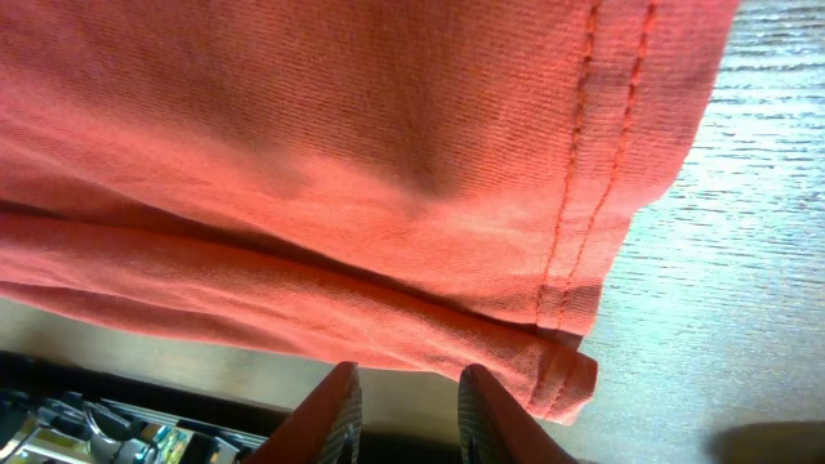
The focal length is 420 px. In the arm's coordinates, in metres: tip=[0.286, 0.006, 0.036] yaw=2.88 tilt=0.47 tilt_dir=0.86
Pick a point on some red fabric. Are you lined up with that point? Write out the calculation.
Red fabric: at (333, 181)
Where the gripper would land: (437, 259)
Error right in the image ≈ -0.027 m
Error up in the image ≈ 0.025 m
Image right, in the arm's axes = (cos(yaw), sin(yaw)) = (cos(2.88), sin(2.88)) = (-0.966, 0.259)
Image up, in the arm's axes = (-sin(yaw), cos(yaw)) = (-0.259, -0.966)
Move = error right × image right + error up × image up = -0.027 × (-0.966, 0.259) + 0.025 × (-0.259, -0.966) = (0.020, -0.031) m
Target = tip + move = (0.286, 0.006) + (0.020, -0.031) = (0.306, -0.025) m
Length of the move = √(0.020² + (-0.031)²) = 0.037 m
Lined up (within 0.02 m)? 0.037 ≥ 0.02, so no
